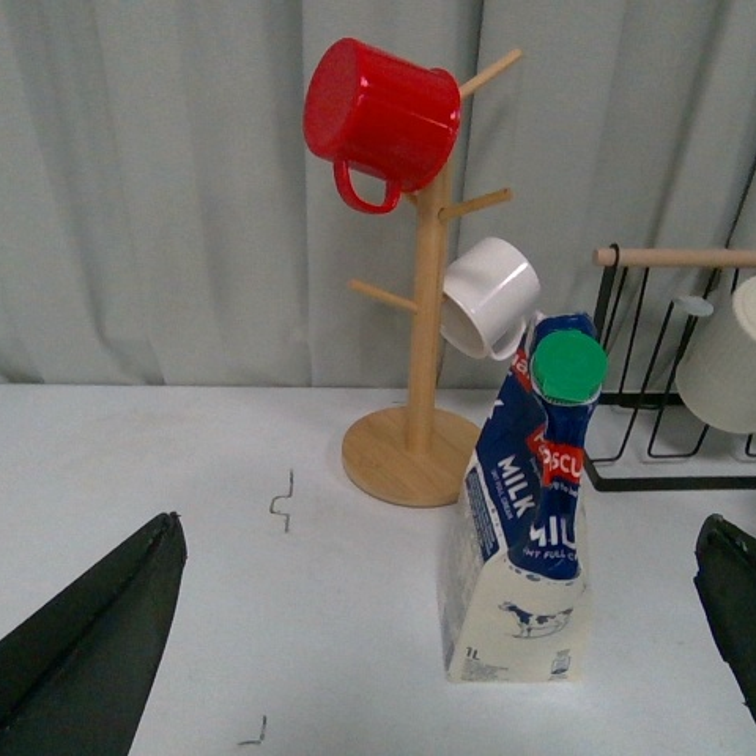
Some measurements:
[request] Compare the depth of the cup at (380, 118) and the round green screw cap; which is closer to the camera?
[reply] It looks like the round green screw cap is nearer.
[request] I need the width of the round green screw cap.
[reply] About 3.1 centimeters, judging by the image.
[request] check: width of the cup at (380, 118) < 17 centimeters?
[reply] yes
